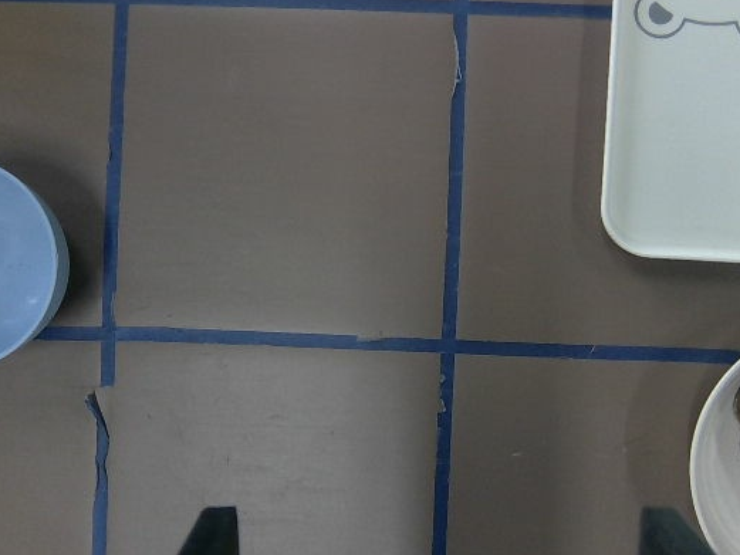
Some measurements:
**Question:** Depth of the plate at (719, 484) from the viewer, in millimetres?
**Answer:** 448 mm

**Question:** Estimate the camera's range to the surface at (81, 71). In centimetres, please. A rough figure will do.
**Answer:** 47 cm

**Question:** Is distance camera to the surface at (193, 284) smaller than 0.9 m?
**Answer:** Yes

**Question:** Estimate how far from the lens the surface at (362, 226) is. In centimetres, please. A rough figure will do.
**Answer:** 46 cm

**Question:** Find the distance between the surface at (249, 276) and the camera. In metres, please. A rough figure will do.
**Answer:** 0.47 m

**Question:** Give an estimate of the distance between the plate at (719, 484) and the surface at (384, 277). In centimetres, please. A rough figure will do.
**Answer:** 27 cm

